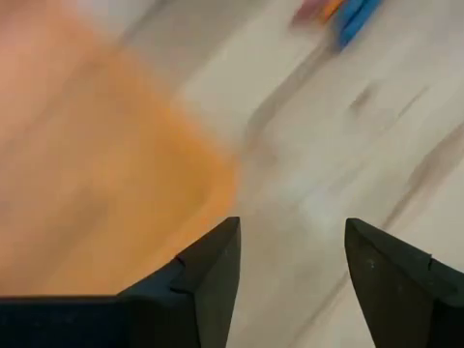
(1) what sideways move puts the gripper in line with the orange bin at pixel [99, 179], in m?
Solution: Just about 0.112 m to the left.
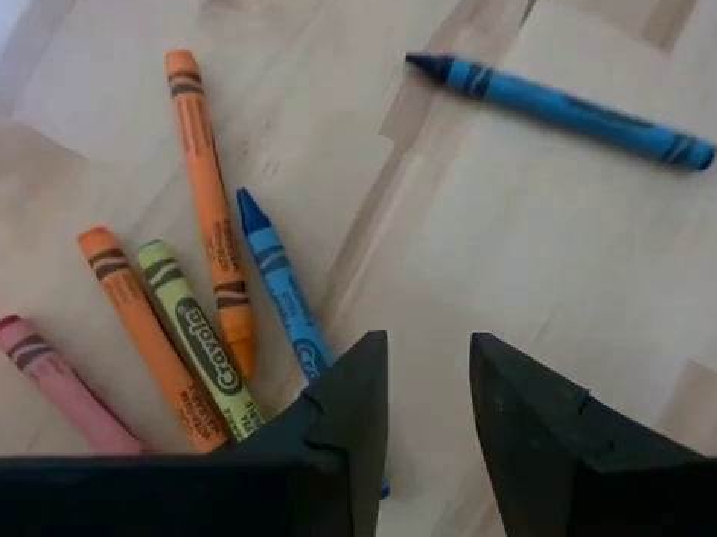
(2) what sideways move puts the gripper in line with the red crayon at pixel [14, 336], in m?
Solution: Just about 0.109 m to the left.
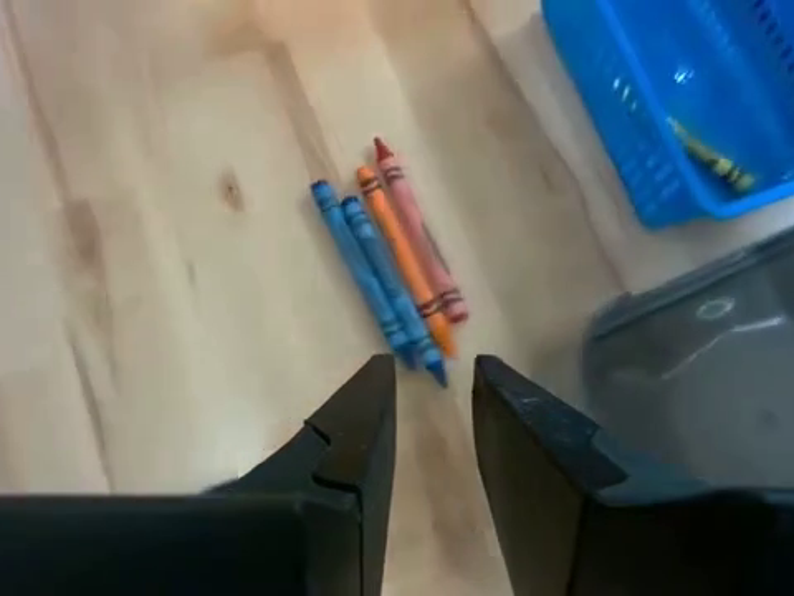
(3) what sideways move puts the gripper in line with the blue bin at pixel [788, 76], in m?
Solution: Just about 0.171 m to the right.
